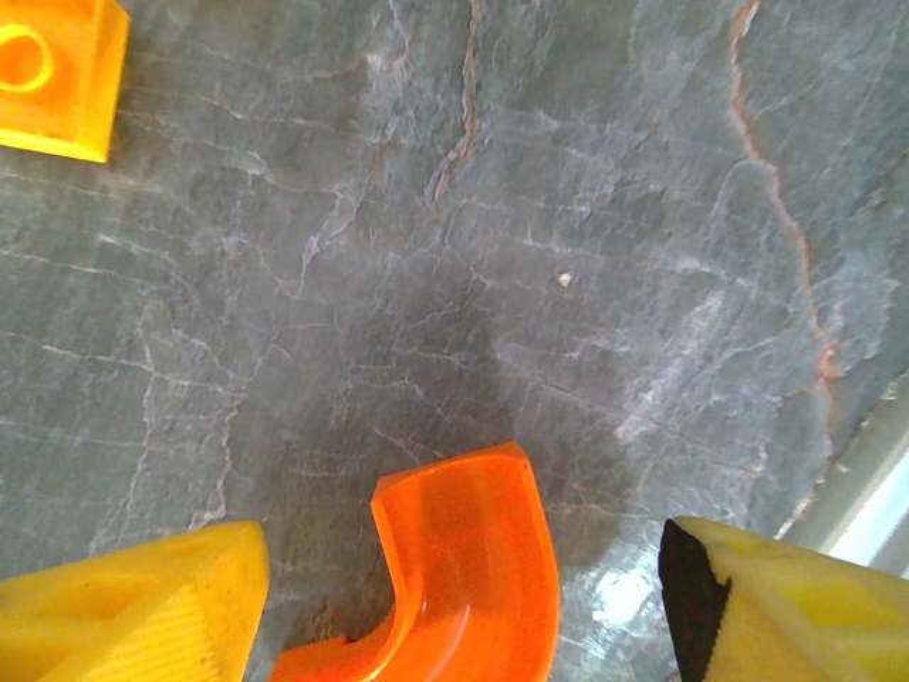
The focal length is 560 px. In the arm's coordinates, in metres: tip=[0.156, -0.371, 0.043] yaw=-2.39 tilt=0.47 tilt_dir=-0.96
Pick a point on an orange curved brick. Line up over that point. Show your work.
Orange curved brick: at (459, 519)
Going straight down, the gripper lands at: (448, 510)
Offset right in the picture ≈ 0.002 m
Offset up in the picture ≈ -0.002 m
Picture right, in the arm's axes = (cos(yaw), sin(yaw)) = (cos(-2.39), sin(-2.39)) = (-0.731, -0.683)
Picture up, in the arm's axes = (-sin(yaw), cos(yaw)) = (0.683, -0.731)
Move = offset right · picture right + offset up · picture up = 0.002 · (-0.731, -0.683) + (-0.002) · (0.683, -0.731) = (-0.003, 0.000) m
Goal = tip + move = (0.156, -0.371) + (-0.003, 0.000) = (0.153, -0.371) m
Distance to move = √((-0.003)² + 0.000²) = 0.003 m
Lined up before moving (within 0.02 m)? 0.003 < 0.02, so yes
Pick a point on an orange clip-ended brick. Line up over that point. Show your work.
Orange clip-ended brick: at (61, 46)
Going straight down, the gripper lands at: (448, 510)
Offset right in the picture ≈ -0.075 m
Offset up in the picture ≈ 0.095 m
Picture right, in the arm's axes = (cos(yaw), sin(yaw)) = (cos(-2.39), sin(-2.39)) = (-0.731, -0.683)
Picture up, in the arm's axes = (-sin(yaw), cos(yaw)) = (0.683, -0.731)
Move = offset right · picture right + offset up · picture up = -0.075 · (-0.731, -0.683) + 0.095 · (0.683, -0.731) = (0.120, -0.018) m
Goal = tip + move = (0.156, -0.371) + (0.120, -0.018) = (0.276, -0.389) m
Distance to move = √(0.120² + (-0.018)²) = 0.121 m
Lined up before moving (within 0.02 m)? 0.121 ≥ 0.02, so no
